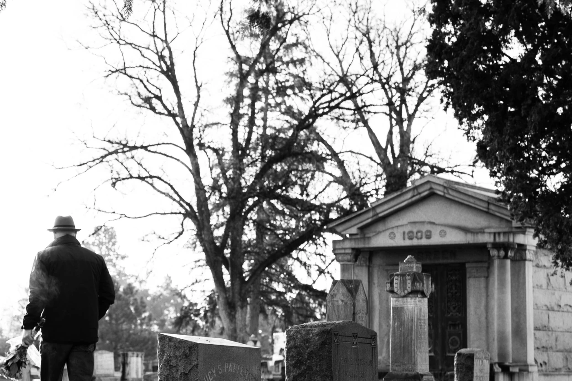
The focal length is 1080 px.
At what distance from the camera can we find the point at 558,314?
25400mm

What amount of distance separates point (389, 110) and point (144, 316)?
3706cm

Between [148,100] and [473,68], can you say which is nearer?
[473,68]

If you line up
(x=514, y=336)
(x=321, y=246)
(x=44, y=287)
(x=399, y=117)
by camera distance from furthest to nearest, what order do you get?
(x=399, y=117)
(x=321, y=246)
(x=514, y=336)
(x=44, y=287)

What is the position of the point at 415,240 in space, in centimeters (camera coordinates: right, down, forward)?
(292, 113, 2465)

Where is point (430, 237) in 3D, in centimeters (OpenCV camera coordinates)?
(322, 105, 2448)

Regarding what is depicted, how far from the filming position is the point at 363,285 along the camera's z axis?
2104cm

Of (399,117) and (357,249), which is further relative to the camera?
(399,117)

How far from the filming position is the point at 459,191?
2430 centimetres

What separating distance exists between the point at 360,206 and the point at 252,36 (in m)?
18.3

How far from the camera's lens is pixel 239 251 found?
2791 centimetres

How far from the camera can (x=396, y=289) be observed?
16.8 metres

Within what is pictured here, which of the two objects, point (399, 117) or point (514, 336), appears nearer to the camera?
point (514, 336)

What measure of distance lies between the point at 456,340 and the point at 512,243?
2545 mm

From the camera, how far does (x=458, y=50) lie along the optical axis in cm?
1690

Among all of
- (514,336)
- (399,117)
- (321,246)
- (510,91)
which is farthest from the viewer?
(399,117)

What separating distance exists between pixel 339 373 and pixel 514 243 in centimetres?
1482

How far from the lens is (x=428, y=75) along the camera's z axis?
1752 centimetres

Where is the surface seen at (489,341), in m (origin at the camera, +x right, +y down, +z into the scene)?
(4.43, 3.29, 23.81)

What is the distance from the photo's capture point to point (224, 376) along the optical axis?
808 centimetres

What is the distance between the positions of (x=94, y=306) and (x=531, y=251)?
641 inches

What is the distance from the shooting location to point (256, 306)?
101 feet

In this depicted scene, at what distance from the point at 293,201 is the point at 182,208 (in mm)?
2972
